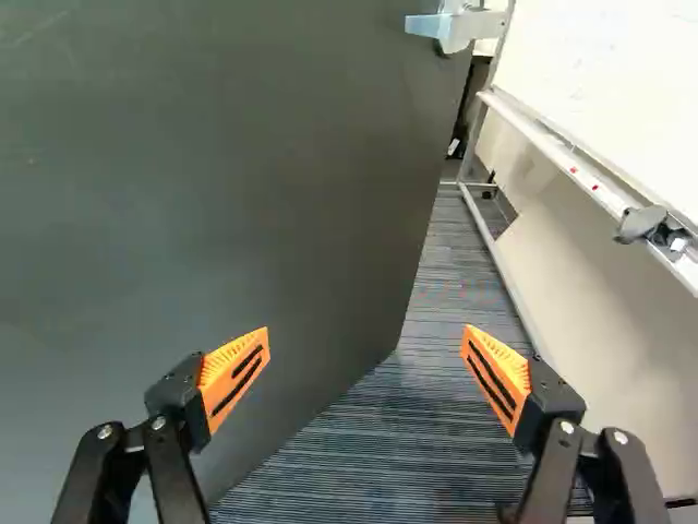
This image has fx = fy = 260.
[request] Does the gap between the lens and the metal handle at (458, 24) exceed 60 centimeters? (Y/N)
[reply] N.
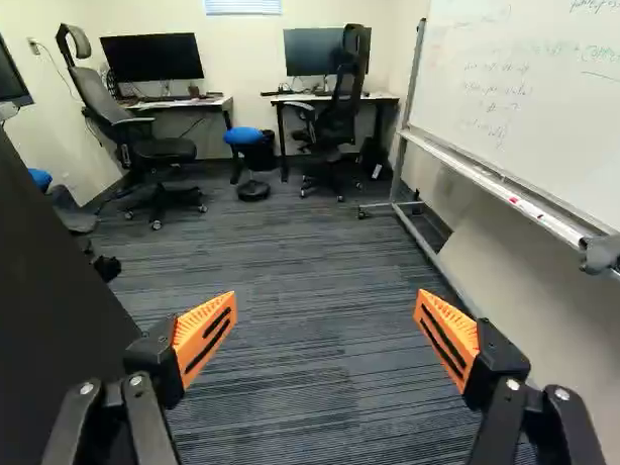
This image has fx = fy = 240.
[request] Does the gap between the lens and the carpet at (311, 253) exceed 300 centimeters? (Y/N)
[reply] N.
